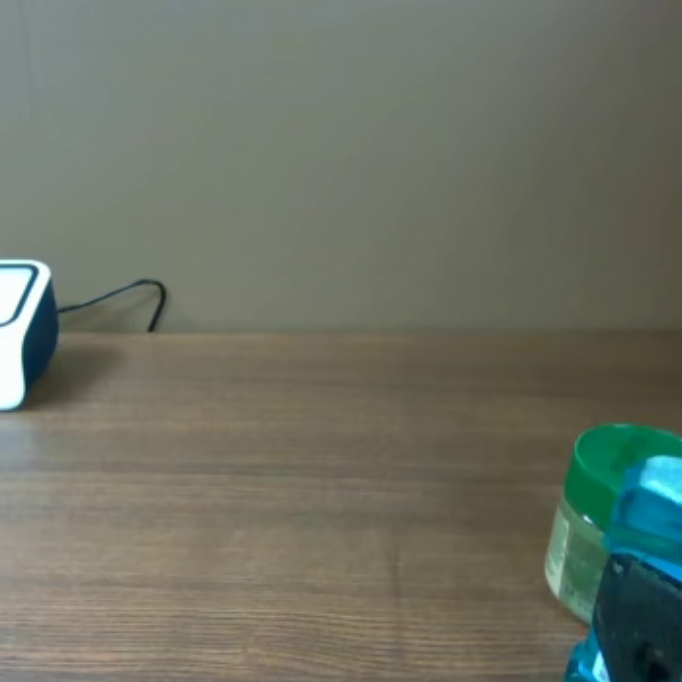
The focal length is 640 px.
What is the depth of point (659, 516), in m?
0.204
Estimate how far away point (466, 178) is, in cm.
58.1
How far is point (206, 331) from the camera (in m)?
0.648
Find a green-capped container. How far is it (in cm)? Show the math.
Position in the image: (612, 446)
Opposite edges: (547, 581), (653, 428)
Size in pixels = √((653 - 547)² + (581 - 428)²) = 186 px
Real size ≈ 9.5 cm
Distance from the camera = focal length × real size / size in pixels = 640 × 9.5 / 186 = 32.7 cm
